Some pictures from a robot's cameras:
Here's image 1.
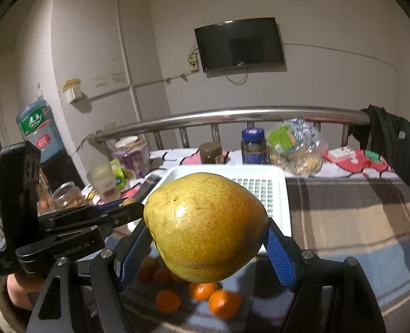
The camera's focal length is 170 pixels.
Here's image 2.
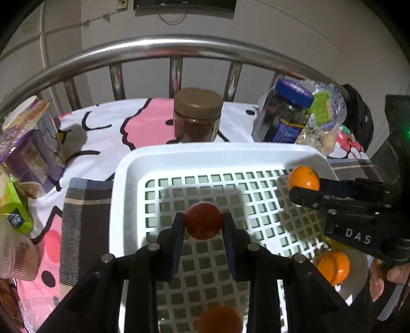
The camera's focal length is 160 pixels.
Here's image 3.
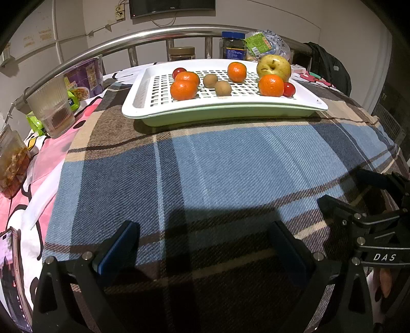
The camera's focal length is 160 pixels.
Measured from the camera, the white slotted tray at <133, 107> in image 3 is 6 inches away.
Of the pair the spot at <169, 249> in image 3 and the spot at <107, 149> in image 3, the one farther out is the spot at <107, 149> in image 3.
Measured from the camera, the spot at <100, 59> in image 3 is 10 inches away.
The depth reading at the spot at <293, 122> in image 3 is 8 inches.
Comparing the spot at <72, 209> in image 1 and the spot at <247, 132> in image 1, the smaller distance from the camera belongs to the spot at <72, 209> in image 1.
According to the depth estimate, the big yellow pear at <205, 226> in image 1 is 3 inches from the camera.
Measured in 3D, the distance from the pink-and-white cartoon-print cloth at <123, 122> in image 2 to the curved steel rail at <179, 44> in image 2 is 8 inches.
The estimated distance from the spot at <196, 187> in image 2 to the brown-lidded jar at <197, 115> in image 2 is 4 inches.
